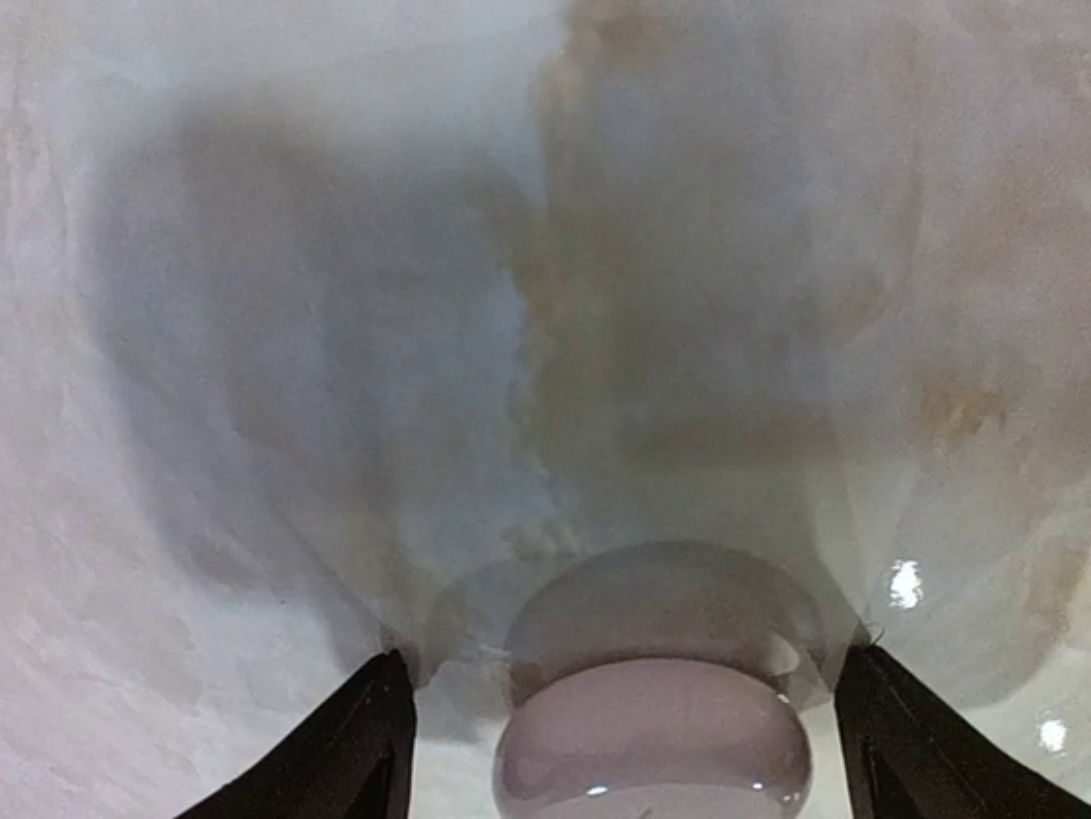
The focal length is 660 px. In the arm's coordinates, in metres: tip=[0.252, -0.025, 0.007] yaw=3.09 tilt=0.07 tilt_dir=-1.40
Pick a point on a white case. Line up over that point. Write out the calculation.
White case: pixel (655, 750)
Going straight down, the gripper lands at: (626, 691)
Gap right in the picture ≈ 0.004 m
Gap up in the picture ≈ 0.012 m (measured in the arm's xy plane; from this camera angle, the point appears below the landing spot)
Picture right, in the arm's axes = (cos(yaw), sin(yaw)) = (cos(3.09), sin(3.09)) = (-0.999, 0.052)
Picture up, in the arm's axes = (-sin(yaw), cos(yaw)) = (-0.052, -0.999)
Move = gap right · picture right + gap up · picture up = 0.004 · (-0.999, 0.052) + 0.012 · (-0.052, -0.999) = (-0.005, -0.012) m
Target = tip + move = (0.252, -0.025) + (-0.005, -0.012) = (0.247, -0.037) m
Length of the move = √((-0.005)² + (-0.012)²) = 0.013 m
Lined up before moving (within 0.02 m)? 0.013 < 0.02, so yes
